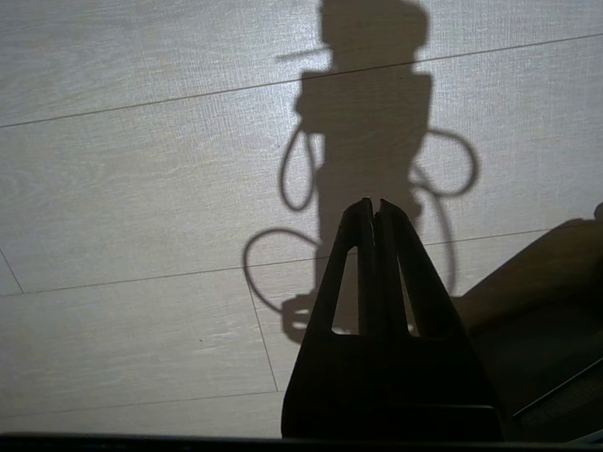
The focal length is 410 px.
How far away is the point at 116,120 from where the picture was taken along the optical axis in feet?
1.444

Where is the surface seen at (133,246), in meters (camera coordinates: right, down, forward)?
(-0.195, 0.024, 0.497)

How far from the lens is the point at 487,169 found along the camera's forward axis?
41.8 cm

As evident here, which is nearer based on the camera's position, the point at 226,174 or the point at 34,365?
the point at 226,174

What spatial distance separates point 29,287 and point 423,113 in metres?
0.515

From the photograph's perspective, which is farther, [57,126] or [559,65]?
[57,126]

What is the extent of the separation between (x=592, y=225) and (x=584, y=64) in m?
0.174

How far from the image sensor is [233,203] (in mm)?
461

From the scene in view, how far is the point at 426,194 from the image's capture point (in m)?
0.435

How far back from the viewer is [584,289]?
457mm

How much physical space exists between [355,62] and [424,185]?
144 mm

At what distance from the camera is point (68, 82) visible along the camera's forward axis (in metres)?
0.431

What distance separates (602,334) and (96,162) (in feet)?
1.655

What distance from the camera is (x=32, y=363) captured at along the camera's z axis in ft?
1.934

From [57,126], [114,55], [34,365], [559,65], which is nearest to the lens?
[559,65]

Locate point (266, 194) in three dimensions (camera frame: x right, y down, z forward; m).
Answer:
(-0.037, -0.034, 0.454)

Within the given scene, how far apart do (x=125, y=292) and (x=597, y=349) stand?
498 millimetres

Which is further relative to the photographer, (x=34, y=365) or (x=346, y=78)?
(x=34, y=365)

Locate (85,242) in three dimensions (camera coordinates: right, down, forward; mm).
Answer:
(-252, 19, 502)

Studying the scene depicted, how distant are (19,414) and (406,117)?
0.686 m

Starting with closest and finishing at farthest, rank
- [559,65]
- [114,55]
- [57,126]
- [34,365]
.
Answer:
[559,65] < [114,55] < [57,126] < [34,365]

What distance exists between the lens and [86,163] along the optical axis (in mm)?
463

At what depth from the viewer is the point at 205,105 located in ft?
1.390
